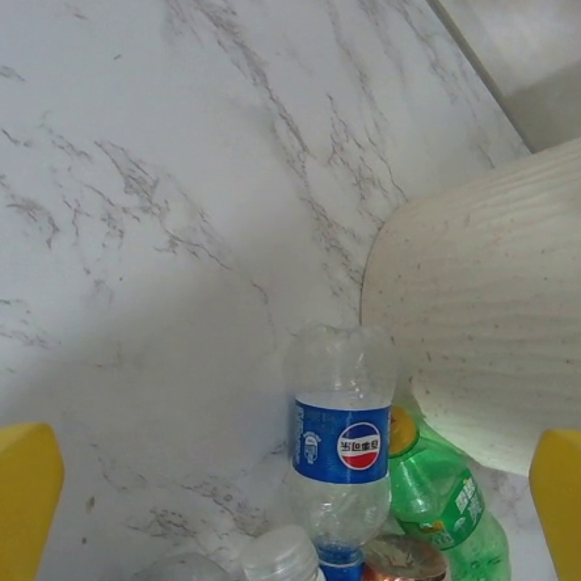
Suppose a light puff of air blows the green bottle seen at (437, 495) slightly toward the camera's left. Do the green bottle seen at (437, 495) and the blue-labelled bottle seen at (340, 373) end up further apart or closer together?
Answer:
closer together
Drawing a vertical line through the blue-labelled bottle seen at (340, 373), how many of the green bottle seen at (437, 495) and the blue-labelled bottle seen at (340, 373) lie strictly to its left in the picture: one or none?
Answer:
none
